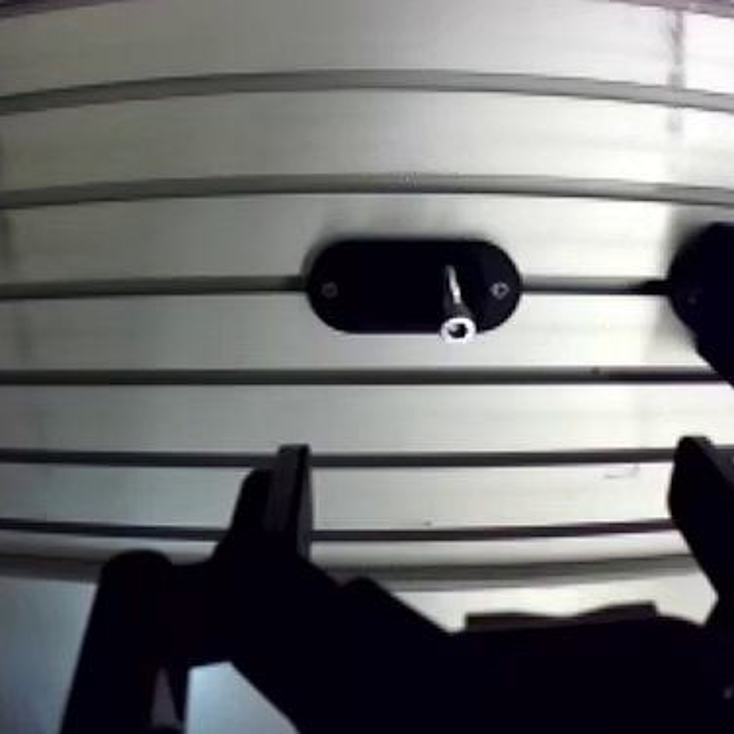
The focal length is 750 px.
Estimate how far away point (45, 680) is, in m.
0.463
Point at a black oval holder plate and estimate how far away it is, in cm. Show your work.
Position in the image: (379, 291)
Edge pixels: (307, 285), (520, 285)
Apparent size = 520 - 307 = 213 px
True size ~ 10.3 cm
Distance from the camera = focal length * true size / apparent size = 750 * 10.3 / 213 = 36.3 cm
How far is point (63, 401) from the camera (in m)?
0.393
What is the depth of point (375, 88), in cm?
33.4
